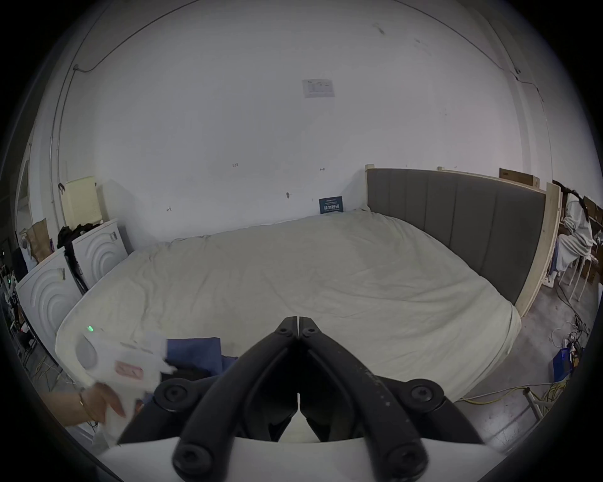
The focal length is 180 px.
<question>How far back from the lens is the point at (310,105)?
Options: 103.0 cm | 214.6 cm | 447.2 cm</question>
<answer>103.0 cm</answer>
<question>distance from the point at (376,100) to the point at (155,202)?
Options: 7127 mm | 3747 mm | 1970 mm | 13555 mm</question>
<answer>1970 mm</answer>
